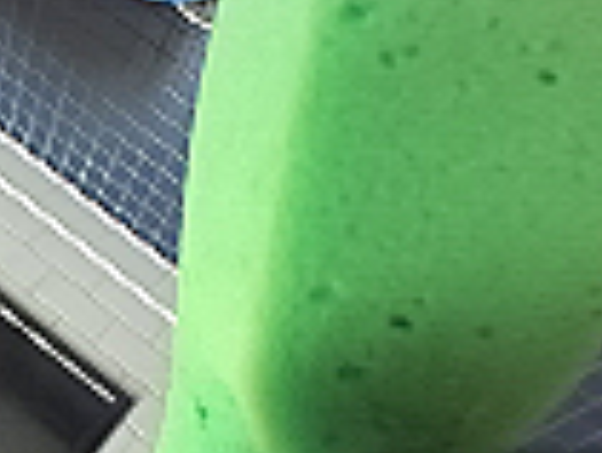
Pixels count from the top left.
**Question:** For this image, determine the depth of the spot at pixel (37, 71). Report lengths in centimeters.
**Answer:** About 96.8 centimeters.

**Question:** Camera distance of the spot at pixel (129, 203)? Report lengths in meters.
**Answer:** I'd say 1.048 meters.

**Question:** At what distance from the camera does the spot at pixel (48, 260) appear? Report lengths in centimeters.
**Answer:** 95.0 centimeters.

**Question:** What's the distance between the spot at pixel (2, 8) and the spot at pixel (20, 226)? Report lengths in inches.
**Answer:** I get 17.4 inches.

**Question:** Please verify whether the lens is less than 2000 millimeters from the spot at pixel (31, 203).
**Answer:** Yes.

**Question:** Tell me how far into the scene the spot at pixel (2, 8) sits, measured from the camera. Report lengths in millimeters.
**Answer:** Depth: 925 millimeters.

